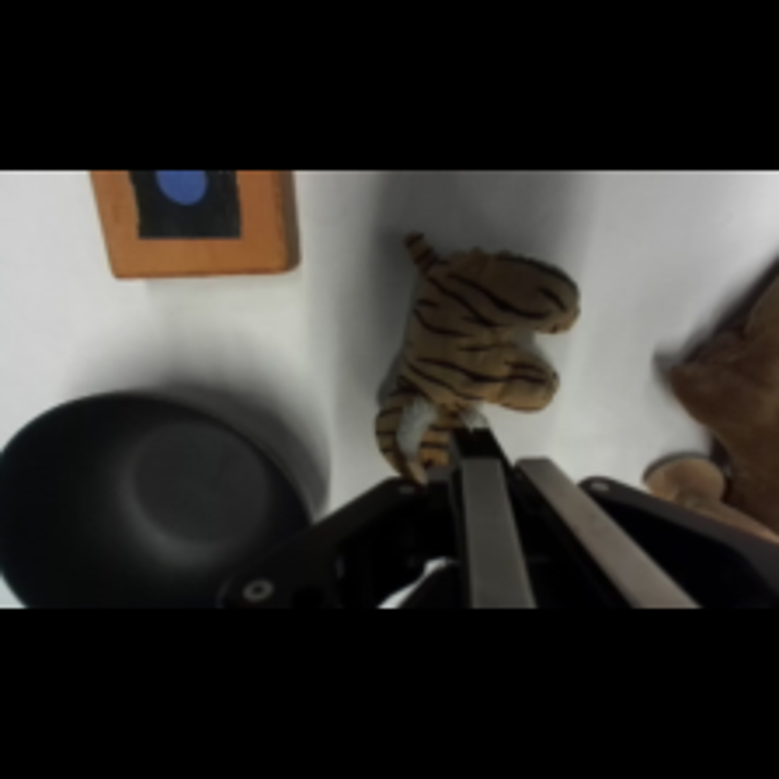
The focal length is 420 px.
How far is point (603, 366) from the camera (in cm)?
26.9
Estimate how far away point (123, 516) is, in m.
0.29
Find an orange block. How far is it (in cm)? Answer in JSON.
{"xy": [196, 220], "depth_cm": 20.6}
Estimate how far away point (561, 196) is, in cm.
23.8
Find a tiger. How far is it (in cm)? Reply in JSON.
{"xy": [474, 349], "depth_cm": 21.2}
